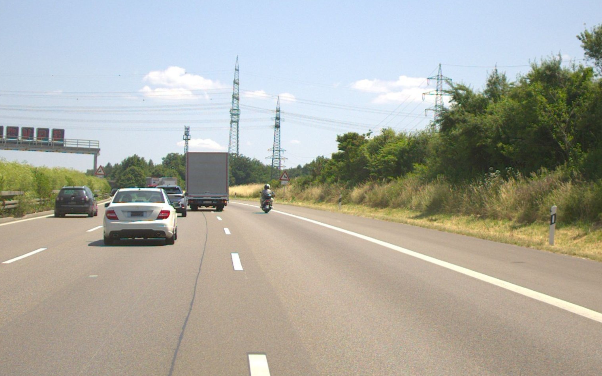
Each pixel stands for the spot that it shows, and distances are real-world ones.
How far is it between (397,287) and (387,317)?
4.46 meters

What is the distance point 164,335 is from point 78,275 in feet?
29.3

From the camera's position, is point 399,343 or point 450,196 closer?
point 399,343

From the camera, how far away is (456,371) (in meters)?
11.3

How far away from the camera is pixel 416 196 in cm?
7943

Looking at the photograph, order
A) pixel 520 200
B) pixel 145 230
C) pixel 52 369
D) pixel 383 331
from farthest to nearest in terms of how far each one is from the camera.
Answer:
pixel 520 200, pixel 145 230, pixel 383 331, pixel 52 369

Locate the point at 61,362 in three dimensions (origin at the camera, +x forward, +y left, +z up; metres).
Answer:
(11.51, 2.04, -1.48)

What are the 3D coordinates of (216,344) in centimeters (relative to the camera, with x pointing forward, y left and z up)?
(1282, 80, -148)

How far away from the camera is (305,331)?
46.7 feet

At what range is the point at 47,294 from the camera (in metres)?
18.5

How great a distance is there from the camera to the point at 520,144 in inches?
2497

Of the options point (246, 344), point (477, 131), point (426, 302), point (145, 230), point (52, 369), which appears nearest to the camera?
point (52, 369)

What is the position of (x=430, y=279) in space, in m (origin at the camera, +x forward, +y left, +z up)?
(22.55, -2.15, -1.50)

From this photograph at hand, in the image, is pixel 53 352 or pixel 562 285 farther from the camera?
pixel 562 285

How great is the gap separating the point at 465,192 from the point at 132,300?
5016cm

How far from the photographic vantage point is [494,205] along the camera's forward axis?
5824 cm

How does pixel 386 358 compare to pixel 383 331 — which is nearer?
pixel 386 358

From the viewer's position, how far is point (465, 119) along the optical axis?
6792 centimetres

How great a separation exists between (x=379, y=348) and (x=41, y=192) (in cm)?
5262

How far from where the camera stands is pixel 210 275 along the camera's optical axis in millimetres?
22647

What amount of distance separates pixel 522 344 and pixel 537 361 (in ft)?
3.97

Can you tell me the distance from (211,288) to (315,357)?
785cm

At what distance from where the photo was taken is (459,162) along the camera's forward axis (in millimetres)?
78061
